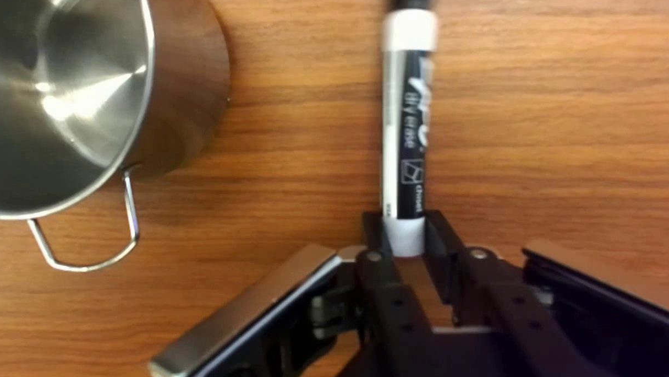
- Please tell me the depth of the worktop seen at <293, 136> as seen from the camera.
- 176 mm.
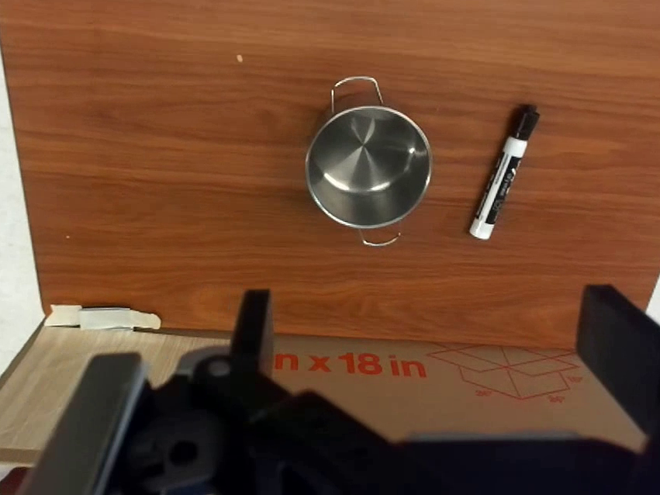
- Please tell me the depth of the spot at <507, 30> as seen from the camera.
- 451 mm.
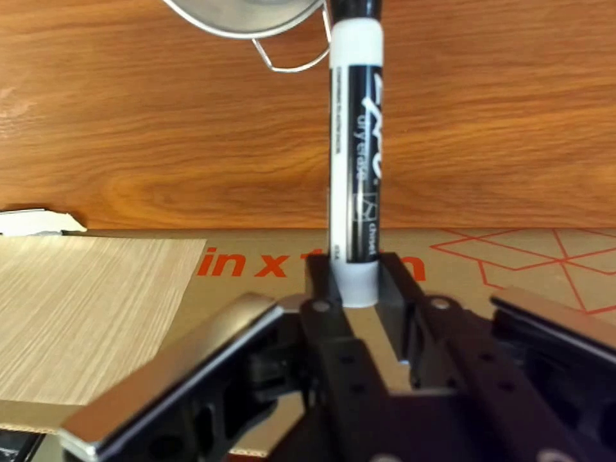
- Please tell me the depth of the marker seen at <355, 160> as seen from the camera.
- 155 mm.
